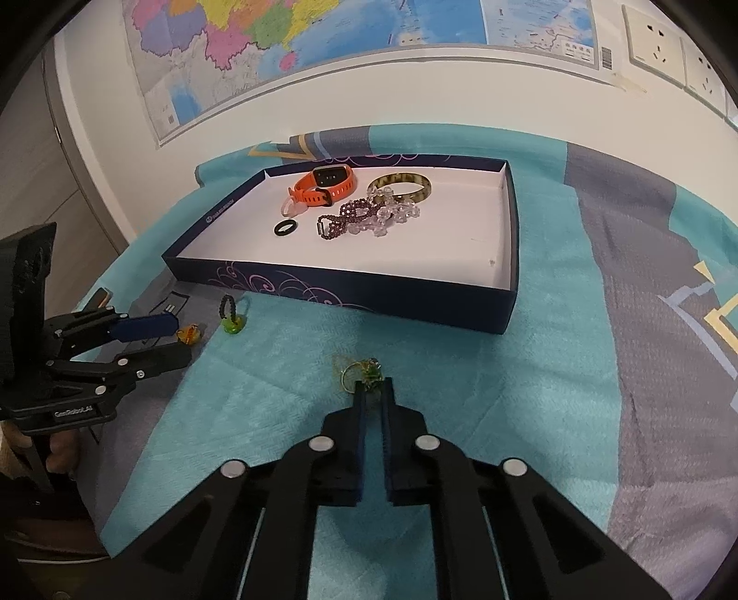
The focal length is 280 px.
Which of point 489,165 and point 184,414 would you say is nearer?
point 184,414

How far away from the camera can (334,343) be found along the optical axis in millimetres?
156

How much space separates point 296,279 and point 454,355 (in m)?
0.099

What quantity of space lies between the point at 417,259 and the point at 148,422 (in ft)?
0.718

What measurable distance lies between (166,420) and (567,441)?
22.3cm

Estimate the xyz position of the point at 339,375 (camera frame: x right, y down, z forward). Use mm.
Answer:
(-16, 29, 142)

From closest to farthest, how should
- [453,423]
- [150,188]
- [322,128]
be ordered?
[453,423]
[322,128]
[150,188]

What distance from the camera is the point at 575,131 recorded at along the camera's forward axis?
21.0 cm

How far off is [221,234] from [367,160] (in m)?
0.176

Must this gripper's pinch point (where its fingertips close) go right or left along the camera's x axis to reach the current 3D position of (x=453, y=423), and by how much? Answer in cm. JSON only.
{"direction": "right", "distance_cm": 3.5}

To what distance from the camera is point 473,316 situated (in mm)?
134

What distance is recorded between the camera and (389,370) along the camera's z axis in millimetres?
138

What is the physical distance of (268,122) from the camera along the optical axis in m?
0.370

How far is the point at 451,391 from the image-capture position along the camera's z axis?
0.408ft

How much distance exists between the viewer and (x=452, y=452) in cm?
7.2

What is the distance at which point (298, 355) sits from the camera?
6.07 inches

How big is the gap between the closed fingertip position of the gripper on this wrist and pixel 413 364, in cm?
2.6

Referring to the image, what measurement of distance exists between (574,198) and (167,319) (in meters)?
0.372

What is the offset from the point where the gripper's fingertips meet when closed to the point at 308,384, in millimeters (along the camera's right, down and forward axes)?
(-33, -3, 12)

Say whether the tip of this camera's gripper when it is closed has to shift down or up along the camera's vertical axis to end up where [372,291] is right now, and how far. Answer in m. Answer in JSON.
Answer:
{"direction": "up", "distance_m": 0.051}

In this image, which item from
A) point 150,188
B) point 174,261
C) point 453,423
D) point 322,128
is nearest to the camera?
point 453,423

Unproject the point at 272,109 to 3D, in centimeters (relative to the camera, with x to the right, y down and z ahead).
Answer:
(-16.1, -34.3, 34.9)

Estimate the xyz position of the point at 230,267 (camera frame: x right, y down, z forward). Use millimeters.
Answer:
(-98, -37, 179)

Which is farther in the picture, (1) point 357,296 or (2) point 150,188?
(2) point 150,188

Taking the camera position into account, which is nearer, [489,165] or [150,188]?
[489,165]

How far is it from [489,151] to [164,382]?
0.393 m

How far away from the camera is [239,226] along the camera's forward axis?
272 millimetres
